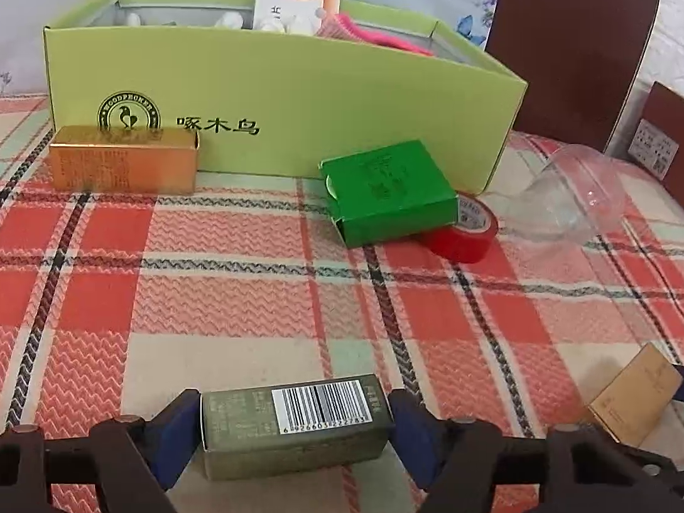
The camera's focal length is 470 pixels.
1. Along the camera's left-right direction, which way would the red tape roll have to move to get farther from the barcode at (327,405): left or right?
right
2. If the camera were pointing due south, would the barcode be east or west of the red tape roll?
east
3. Suppose the gold box at (90,159) gets the label 'larger item' and the barcode gets 'smaller item'. Is that labeling mistaken?
no
4. Suppose the image were accidentally flipped top-to-bottom. On which side of centre would the gold box at (90,159) then be, left or right?
left
5. Which would take more copies to span the length of a table: the gold box at (90,159) or the barcode?
the barcode
6. Relative to the red tape roll, does the barcode belong to the background or the foreground of the shot?
the foreground
